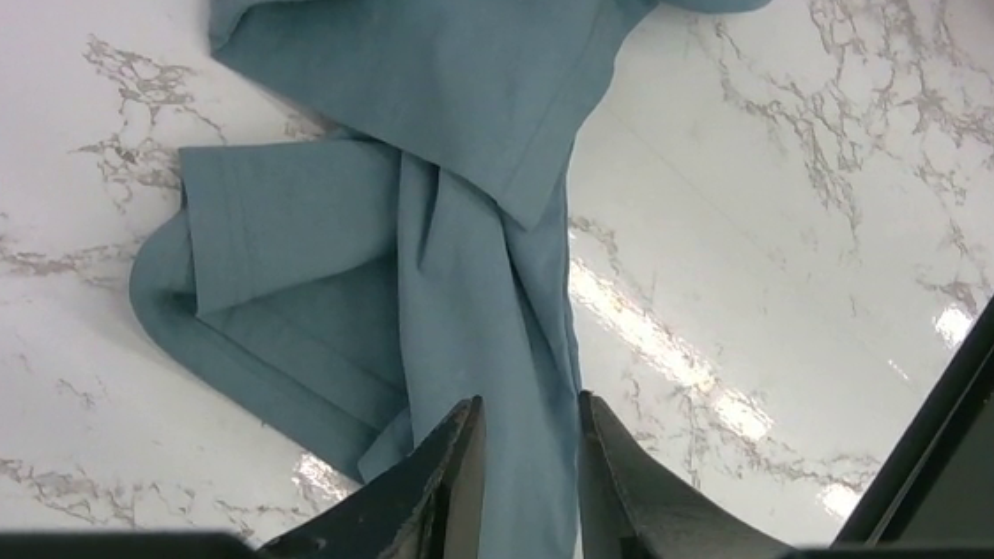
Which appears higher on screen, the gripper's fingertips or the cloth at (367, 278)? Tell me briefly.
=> The cloth at (367, 278) is higher in the camera image.
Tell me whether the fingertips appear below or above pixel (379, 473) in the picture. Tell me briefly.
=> The fingertips appear above pixel (379, 473) in the picture.
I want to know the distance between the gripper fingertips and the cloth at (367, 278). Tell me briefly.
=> Looks like 8.3 inches.
